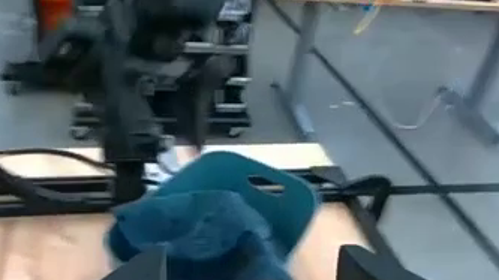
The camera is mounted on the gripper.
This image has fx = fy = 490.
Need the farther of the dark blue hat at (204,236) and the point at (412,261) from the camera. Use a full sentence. Of the dark blue hat at (204,236) and the point at (412,261), the camera is farther from the point at (412,261).
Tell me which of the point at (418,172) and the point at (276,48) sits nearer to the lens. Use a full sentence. Checking the point at (418,172) against the point at (276,48), the one with less depth is the point at (418,172).
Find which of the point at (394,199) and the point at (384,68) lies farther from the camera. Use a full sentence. Seen from the camera, of the point at (394,199) and the point at (384,68) the further one is the point at (384,68).
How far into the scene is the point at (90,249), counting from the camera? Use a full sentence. The camera is separated from the point at (90,249) by 67 centimetres.
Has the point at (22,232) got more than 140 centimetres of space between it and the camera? No
